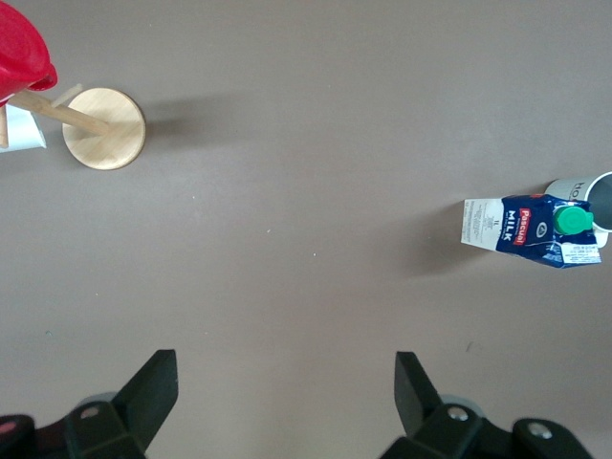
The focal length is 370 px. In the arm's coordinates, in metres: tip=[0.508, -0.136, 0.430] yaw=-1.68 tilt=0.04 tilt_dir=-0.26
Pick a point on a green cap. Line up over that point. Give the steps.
Green cap: pixel (572, 220)
Where the gripper would land: (301, 260)
Gap right in the picture ≈ 0.298 m
Gap up in the picture ≈ 0.062 m
Picture right, in the arm's axes = (cos(yaw), sin(yaw)) = (cos(-1.68), sin(-1.68)) = (-0.109, -0.994)
Picture up, in the arm's axes = (-sin(yaw), cos(yaw)) = (0.994, -0.109)
Move = gap right * picture right + gap up * picture up = 0.298 * (-0.109, -0.994) + 0.062 * (0.994, -0.109) = (0.029, -0.303) m
New position = tip + move = (0.508, -0.136) + (0.029, -0.303) = (0.537, -0.439) m
Length of the move = sqrt(0.029^2 + (-0.303)^2) = 0.304 m
Lined up before the move (within 0.02 m)? 0.304 >= 0.02, so no
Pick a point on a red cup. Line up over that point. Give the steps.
Red cup: pixel (26, 67)
Where the gripper would land: (301, 260)
Gap right in the picture ≈ -0.224 m
Gap up in the picture ≈ 0.199 m
Picture right, in the arm's axes = (cos(yaw), sin(yaw)) = (cos(-1.68), sin(-1.68)) = (-0.109, -0.994)
Picture up, in the arm's axes = (-sin(yaw), cos(yaw)) = (0.994, -0.109)
Move = gap right * picture right + gap up * picture up = -0.224 * (-0.109, -0.994) + 0.199 * (0.994, -0.109) = (0.222, 0.201) m
New position = tip + move = (0.508, -0.136) + (0.222, 0.201) = (0.730, 0.065) m
Length of the move = sqrt(0.222^2 + 0.201^2) = 0.299 m
Lined up before the move (within 0.02 m)? 0.299 >= 0.02, so no
